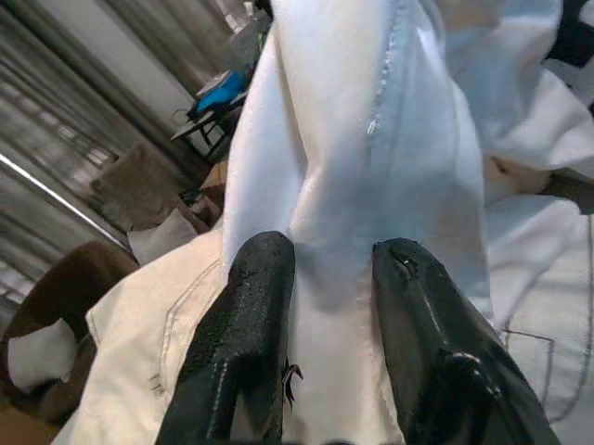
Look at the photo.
Input: distance from camera to the white fabric located at (344,138), in cm? A rough figure will do.
Output: 9
Input: I'm wondering how far the spot at pixel (327,46) is from the white fabric located at (344,138). Report lengths in cm. A rough figure will do.
Output: 2
Input: Does the camera see the spot at pixel (502,51) at a greater distance than the spot at pixel (222,309)? Return a boolean.
Output: true
Input: What's the camera depth reading for the spot at pixel (475,41), in cm? A rough figure will do.
Output: 14
Input: What distance is the spot at pixel (234,333) from the camera at, in cm? A rough figure will do.
Output: 6
Input: Which is the more distant of the spot at pixel (270,166) and the spot at pixel (135,427)?
Output: spot at pixel (135,427)
Input: Please report the distance between the lens and the spot at pixel (327,46). Report lengths in cm. A rough figure will do.
Output: 9
